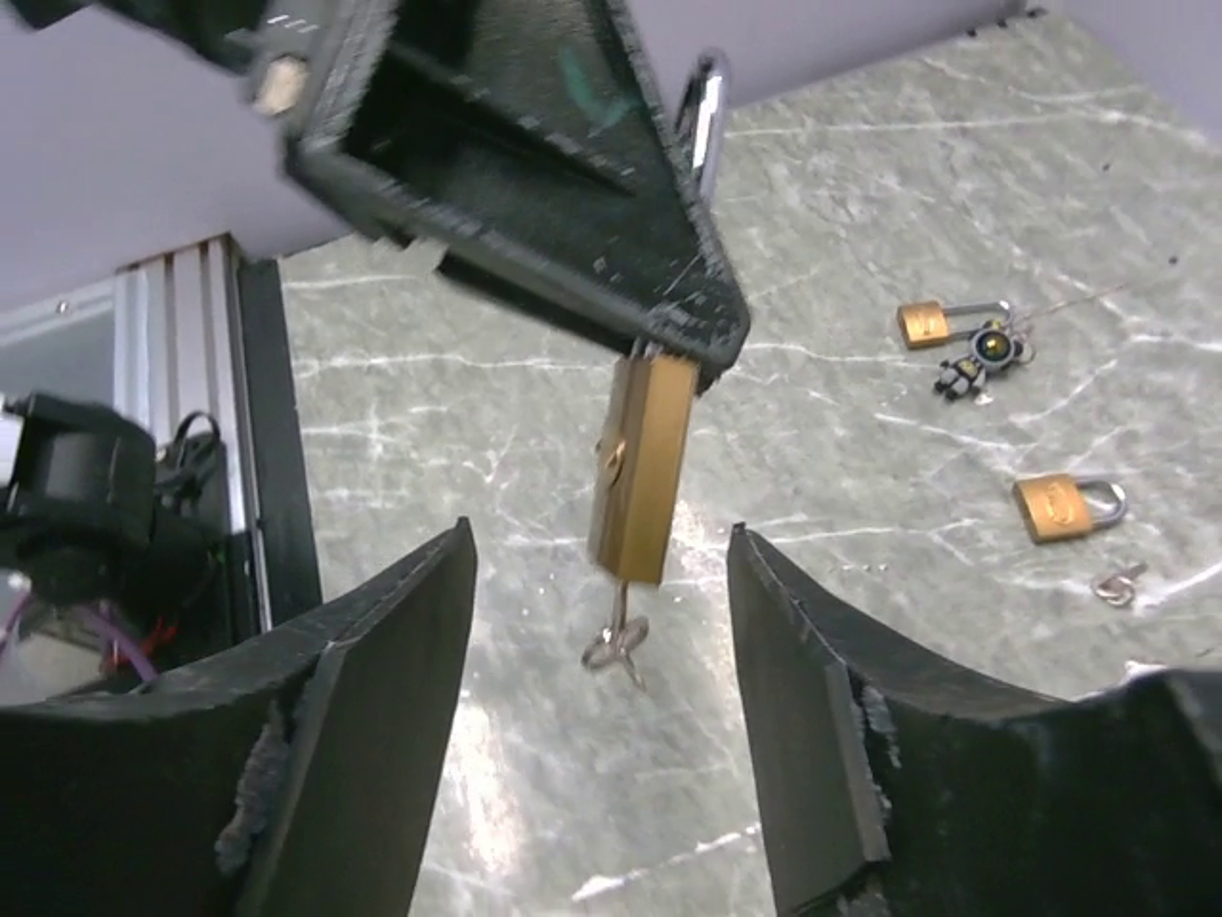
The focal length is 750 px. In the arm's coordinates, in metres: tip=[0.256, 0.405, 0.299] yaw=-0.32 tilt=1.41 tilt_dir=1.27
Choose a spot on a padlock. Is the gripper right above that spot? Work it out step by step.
Padlock: pixel (640, 459)
Where the gripper would land: (597, 548)
Gap right in the picture ≈ 0.010 m
Gap up in the picture ≈ 0.012 m
Picture right, in the arm's axes = (cos(yaw), sin(yaw)) = (cos(-0.32), sin(-0.32)) = (0.949, -0.315)
Picture up, in the arm's axes = (-sin(yaw), cos(yaw)) = (0.315, 0.949)
Move = gap right × picture right + gap up × picture up = 0.010 × (0.949, -0.315) + 0.012 × (0.315, 0.949) = (0.013, 0.008) m
Goal = tip + move = (0.256, 0.405) + (0.013, 0.008) = (0.269, 0.413) m
Distance to move = √(0.013² + 0.008²) = 0.015 m
Lined up (within 0.02 m)? 0.015 < 0.02, so yes
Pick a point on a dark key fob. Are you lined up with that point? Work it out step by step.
Dark key fob: pixel (990, 360)
Where the gripper would land: (597, 548)
Gap right in the picture ≈ 0.204 m
Gap up in the picture ≈ 0.232 m
Picture right, in the arm's axes = (cos(yaw), sin(yaw)) = (cos(-0.32), sin(-0.32)) = (0.949, -0.315)
Picture up, in the arm's axes = (-sin(yaw), cos(yaw)) = (0.315, 0.949)
Move = gap right × picture right + gap up × picture up = 0.204 × (0.949, -0.315) + 0.232 × (0.315, 0.949) = (0.267, 0.156) m
Goal = tip + move = (0.256, 0.405) + (0.267, 0.156) = (0.523, 0.561) m
Distance to move = √(0.267² + 0.156²) = 0.309 m
Lined up (within 0.02 m)? 0.309 ≥ 0.02, so no
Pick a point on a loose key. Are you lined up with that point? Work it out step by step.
Loose key: pixel (1116, 581)
Where the gripper would land: (597, 548)
Gap right in the picture ≈ 0.245 m
Gap up in the picture ≈ 0.091 m (as if seen from straight overhead; perspective puts the point's pixel below the landing spot)
Picture right, in the arm's axes = (cos(yaw), sin(yaw)) = (cos(-0.32), sin(-0.32)) = (0.949, -0.315)
Picture up, in the arm's axes = (-sin(yaw), cos(yaw)) = (0.315, 0.949)
Move = gap right × picture right + gap up × picture up = 0.245 × (0.949, -0.315) + 0.091 × (0.315, 0.949) = (0.261, 0.009) m
Goal = tip + move = (0.256, 0.405) + (0.261, 0.009) = (0.517, 0.414) m
Distance to move = √(0.261² + 0.009²) = 0.261 m
Lined up (within 0.02 m)? 0.261 ≥ 0.02, so no
